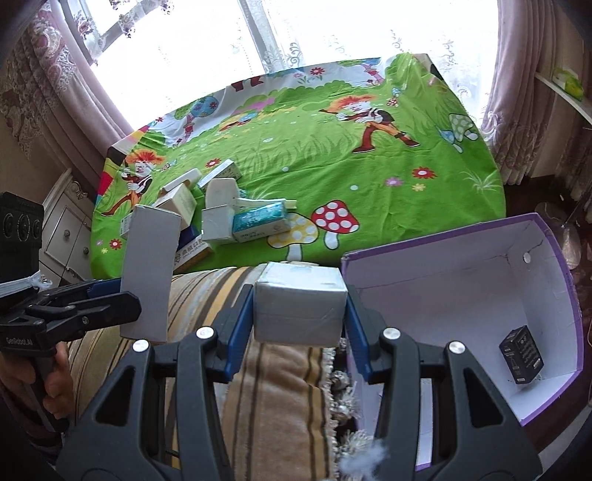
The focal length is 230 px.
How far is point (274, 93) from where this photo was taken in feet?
1.956

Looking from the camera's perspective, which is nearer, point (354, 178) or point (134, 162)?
point (354, 178)

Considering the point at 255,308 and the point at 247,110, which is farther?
the point at 247,110

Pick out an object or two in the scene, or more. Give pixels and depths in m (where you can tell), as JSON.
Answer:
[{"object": "purple storage box", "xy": [555, 266]}, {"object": "green cartoon-print bedspread", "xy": [333, 148], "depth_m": 0.371}, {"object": "squat grey taped box", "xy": [300, 307], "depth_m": 0.104}, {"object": "striped blanket", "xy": [274, 389], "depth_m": 0.117}]

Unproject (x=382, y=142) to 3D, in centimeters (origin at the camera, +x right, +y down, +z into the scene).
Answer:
(14.1, -14.8, 35.0)

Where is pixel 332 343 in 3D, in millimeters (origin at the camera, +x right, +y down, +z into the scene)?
(17, 59, 108)

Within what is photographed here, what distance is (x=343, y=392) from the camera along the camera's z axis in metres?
0.147

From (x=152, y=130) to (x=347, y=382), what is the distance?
841 mm

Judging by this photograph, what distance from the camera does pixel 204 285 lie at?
20.1 cm

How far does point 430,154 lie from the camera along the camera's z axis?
0.309 meters

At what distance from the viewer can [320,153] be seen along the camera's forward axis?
1.213 ft

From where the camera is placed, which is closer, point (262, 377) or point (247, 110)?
point (262, 377)

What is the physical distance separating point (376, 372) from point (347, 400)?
0.117m

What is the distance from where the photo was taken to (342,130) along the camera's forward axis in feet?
1.306

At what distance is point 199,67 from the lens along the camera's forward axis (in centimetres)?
61.2

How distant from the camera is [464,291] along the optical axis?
270mm

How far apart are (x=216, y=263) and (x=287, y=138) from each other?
279 mm

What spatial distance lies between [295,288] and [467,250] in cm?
26.8
